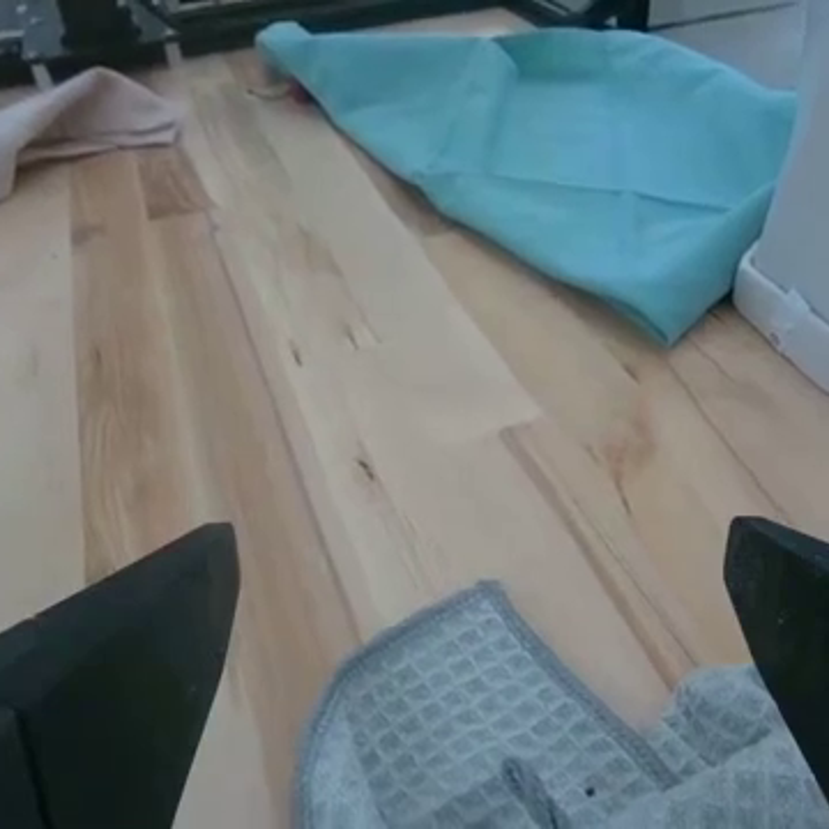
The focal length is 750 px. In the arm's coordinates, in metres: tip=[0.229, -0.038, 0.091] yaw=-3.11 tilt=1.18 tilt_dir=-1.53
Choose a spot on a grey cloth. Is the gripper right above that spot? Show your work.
Grey cloth: pixel (464, 735)
Where the gripper would land: (464, 796)
Offset right in the image ~ 0.001 m
Offset up in the image ~ 0.016 m
Image right, in the arm's axes = (cos(yaw), sin(yaw)) = (cos(-3.11), sin(-3.11)) = (-1.000, -0.032)
Image up, in the arm's axes = (-sin(yaw), cos(yaw)) = (0.032, -1.000)
Move = offset right * image right + offset up * image up = 0.001 * (-1.000, -0.032) + 0.016 * (0.032, -1.000) = (0.000, -0.016) m
Target = tip + move = (0.229, -0.038) + (0.000, -0.016) = (0.229, -0.054) m
Distance to move = sqrt(0.000**2 + (-0.016)**2) = 0.016 m
Lined up (within 0.02 m)? 0.016 < 0.02, so yes
